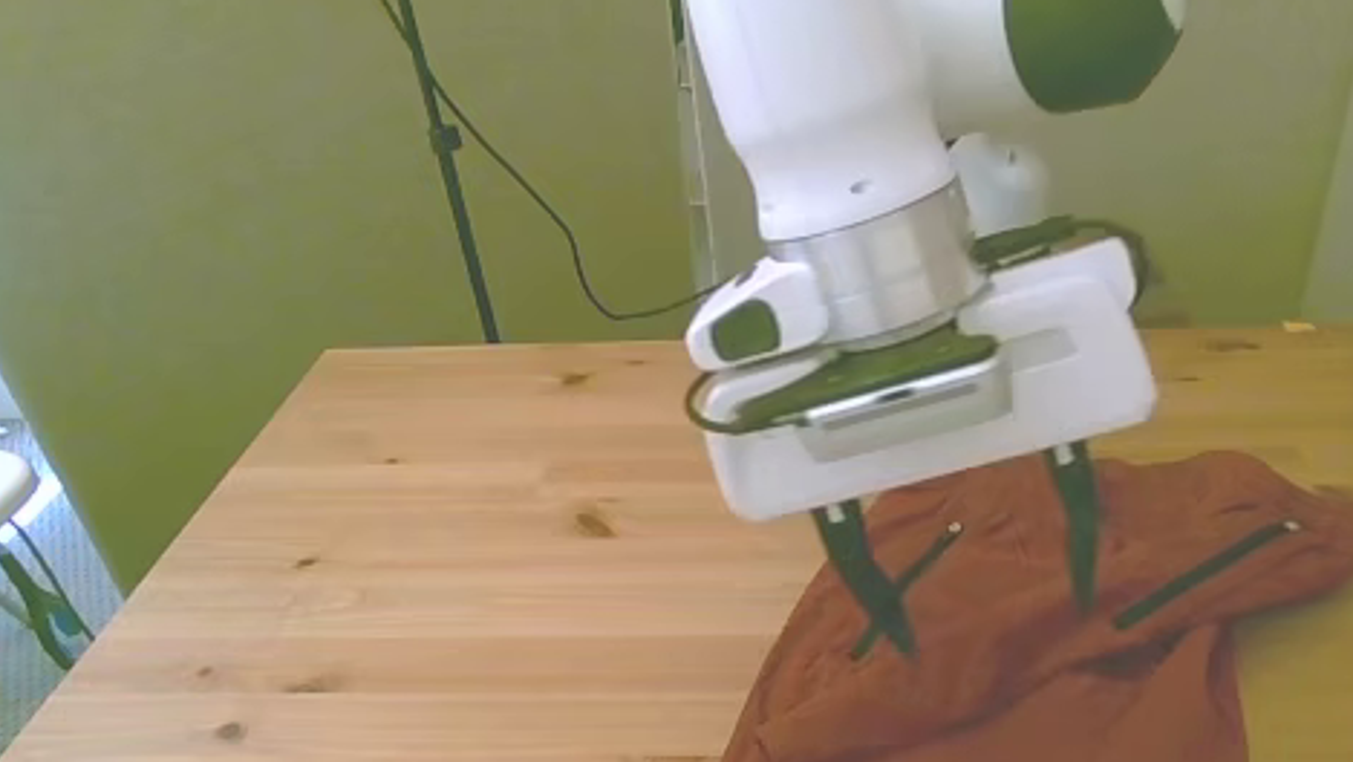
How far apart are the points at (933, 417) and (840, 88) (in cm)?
14.8
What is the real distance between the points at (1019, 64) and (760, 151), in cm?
11.6
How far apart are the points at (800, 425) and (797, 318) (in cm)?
6.0
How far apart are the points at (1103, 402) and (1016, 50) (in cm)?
15.0
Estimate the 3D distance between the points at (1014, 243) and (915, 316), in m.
0.056
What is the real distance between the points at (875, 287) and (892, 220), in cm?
2.7
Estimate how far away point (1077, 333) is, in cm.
47.6
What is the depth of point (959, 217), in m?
0.468
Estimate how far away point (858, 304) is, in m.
0.457
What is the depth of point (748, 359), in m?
0.484
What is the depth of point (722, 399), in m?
0.503
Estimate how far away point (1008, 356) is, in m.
0.486
